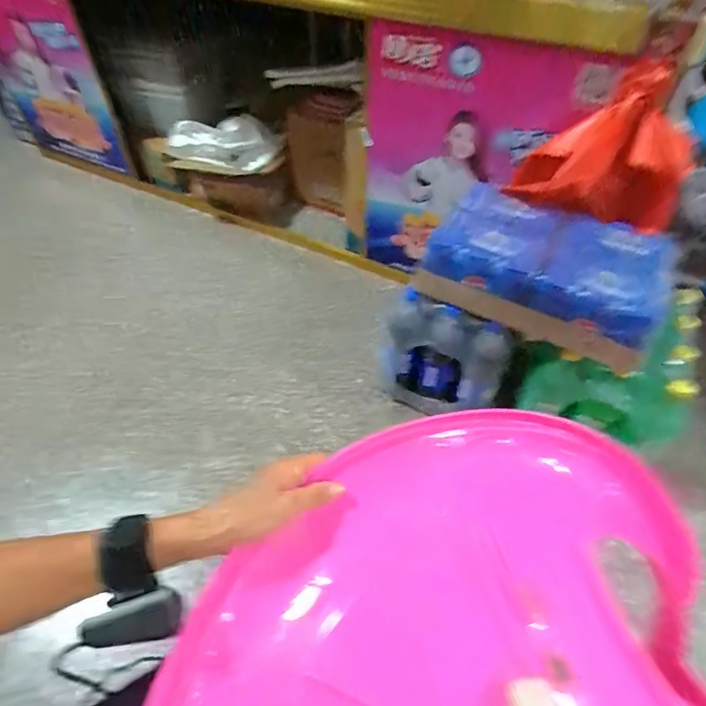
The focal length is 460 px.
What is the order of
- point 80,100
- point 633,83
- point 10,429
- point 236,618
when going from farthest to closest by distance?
point 80,100
point 10,429
point 633,83
point 236,618

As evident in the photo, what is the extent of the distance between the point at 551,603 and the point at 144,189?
64.89 inches

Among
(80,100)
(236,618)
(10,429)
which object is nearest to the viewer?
(236,618)

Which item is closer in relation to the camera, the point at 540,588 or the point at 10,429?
the point at 540,588

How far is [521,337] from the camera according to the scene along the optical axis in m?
0.790

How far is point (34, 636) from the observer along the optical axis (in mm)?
719

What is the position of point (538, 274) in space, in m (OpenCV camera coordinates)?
(0.285, -0.121, 0.711)

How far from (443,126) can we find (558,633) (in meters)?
1.006

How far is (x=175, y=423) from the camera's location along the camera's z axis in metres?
0.997

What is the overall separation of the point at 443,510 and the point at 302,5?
1.049 m

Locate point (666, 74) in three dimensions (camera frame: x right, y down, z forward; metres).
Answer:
(0.459, -0.408, 0.676)

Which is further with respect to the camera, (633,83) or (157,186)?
(157,186)

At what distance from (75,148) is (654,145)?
1.718 m

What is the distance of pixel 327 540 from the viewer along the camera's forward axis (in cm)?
41.5

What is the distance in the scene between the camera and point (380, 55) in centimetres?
89.0

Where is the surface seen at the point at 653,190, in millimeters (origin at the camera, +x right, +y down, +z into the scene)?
(515, -279, 793)

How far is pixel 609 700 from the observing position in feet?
1.159

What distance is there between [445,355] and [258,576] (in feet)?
1.924

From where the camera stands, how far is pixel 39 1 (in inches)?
55.52

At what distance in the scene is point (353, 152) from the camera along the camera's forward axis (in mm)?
1198

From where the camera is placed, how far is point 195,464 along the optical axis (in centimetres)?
92.1

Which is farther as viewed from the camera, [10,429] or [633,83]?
[10,429]

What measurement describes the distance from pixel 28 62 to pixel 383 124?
1.316 metres
